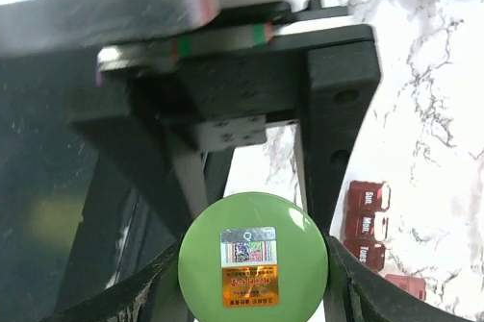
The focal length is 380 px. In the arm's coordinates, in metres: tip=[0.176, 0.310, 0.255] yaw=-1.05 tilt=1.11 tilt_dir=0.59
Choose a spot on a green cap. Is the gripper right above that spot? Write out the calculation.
Green cap: pixel (253, 266)
Spot straight below the gripper: (256, 247)
Error right in the picture ≈ 0.004 m
Error up in the picture ≈ -0.009 m
Picture right, in the arm's axes = (cos(yaw), sin(yaw)) = (cos(-1.05), sin(-1.05)) = (0.498, -0.867)
Picture up, in the arm's axes = (-sin(yaw), cos(yaw)) = (0.867, 0.498)
Move = error right · picture right + error up · picture up = 0.004 · (0.498, -0.867) + (-0.009) · (0.867, 0.498) = (-0.006, -0.008) m
New position = tip + move = (0.176, 0.310) + (-0.006, -0.008) = (0.170, 0.302) m
Distance to move = √((-0.006)² + (-0.008)²) = 0.010 m
Lined up (within 0.02 m)? 0.010 < 0.02, so yes
